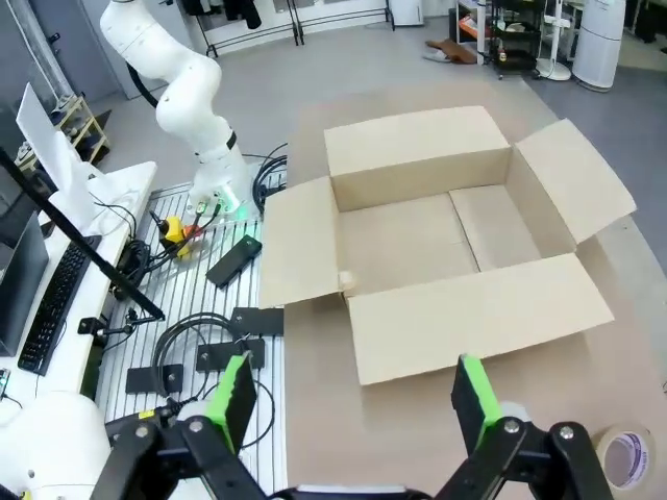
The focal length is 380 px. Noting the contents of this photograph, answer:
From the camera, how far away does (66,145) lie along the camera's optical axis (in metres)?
0.949

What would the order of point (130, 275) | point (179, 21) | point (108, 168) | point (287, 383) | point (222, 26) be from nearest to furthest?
1. point (287, 383)
2. point (130, 275)
3. point (108, 168)
4. point (179, 21)
5. point (222, 26)

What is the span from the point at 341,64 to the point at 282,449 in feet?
10.455

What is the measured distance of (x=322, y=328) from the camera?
1.924 ft

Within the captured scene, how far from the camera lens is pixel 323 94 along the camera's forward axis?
2.711 metres

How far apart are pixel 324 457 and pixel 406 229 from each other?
416mm

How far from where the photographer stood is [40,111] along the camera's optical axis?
0.881 meters

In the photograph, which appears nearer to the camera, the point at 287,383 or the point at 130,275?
the point at 287,383

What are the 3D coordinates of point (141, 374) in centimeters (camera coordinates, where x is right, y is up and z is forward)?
(-43.2, -25.7, 73.2)

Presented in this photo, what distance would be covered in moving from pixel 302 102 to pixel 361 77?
1.818ft

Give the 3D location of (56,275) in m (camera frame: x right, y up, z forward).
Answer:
(-0.807, -0.045, 0.872)

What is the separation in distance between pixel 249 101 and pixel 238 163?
2261 mm

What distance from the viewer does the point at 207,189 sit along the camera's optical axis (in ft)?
3.066

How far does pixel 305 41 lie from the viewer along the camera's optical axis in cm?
355.6

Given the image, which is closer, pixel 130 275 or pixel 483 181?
pixel 483 181

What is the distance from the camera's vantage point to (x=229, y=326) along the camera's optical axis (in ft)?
2.476

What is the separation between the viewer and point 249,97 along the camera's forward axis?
290.8 centimetres
